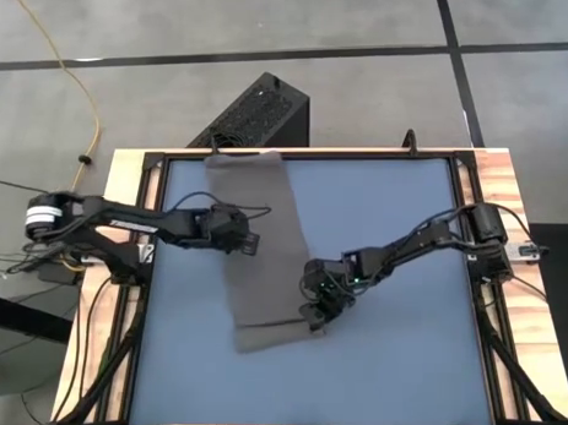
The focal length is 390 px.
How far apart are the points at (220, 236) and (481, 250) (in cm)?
53.1
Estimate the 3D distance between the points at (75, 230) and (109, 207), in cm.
6.9
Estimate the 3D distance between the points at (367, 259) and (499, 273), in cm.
33.0
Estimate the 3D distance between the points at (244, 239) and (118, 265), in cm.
29.1
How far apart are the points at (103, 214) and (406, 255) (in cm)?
56.7
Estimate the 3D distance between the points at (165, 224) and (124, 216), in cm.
8.2
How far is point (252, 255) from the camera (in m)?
0.958
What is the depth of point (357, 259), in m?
0.845
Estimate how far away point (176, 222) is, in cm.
81.0
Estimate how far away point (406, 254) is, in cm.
75.4
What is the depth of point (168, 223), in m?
0.798
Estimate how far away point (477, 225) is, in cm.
69.8
